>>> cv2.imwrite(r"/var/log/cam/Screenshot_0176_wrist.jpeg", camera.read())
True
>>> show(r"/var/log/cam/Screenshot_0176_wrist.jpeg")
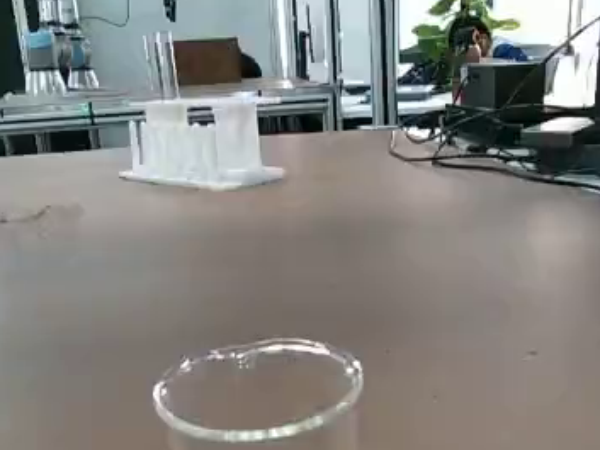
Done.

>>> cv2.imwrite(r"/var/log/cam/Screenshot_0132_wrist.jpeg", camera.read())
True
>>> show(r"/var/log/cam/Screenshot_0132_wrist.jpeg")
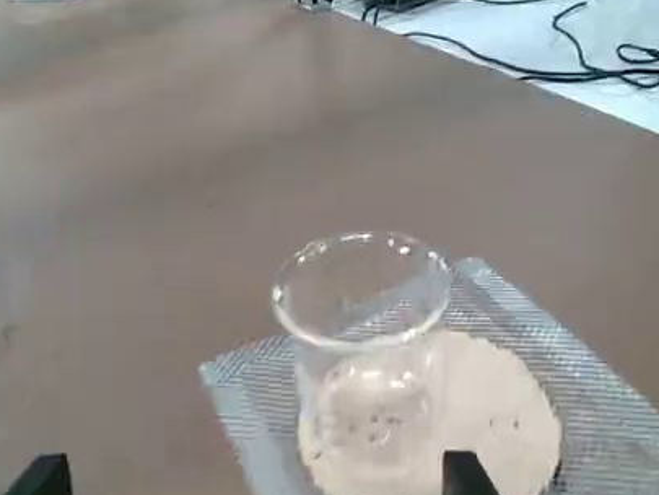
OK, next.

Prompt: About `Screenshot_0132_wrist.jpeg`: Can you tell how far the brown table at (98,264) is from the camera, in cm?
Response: 52.3

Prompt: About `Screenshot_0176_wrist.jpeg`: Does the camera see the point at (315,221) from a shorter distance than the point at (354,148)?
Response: Yep.

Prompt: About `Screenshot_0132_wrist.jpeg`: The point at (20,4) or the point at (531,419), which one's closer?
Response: point at (531,419)

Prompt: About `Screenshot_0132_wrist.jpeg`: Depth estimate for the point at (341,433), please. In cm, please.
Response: 22.3

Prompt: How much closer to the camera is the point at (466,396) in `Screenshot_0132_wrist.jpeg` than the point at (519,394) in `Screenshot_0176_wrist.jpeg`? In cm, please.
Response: 3.8

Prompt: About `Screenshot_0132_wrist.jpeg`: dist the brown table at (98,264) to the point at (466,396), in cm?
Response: 39.4

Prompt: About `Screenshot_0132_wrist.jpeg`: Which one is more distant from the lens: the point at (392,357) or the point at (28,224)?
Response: point at (28,224)

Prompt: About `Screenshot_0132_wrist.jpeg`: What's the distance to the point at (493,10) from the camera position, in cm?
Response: 95.7

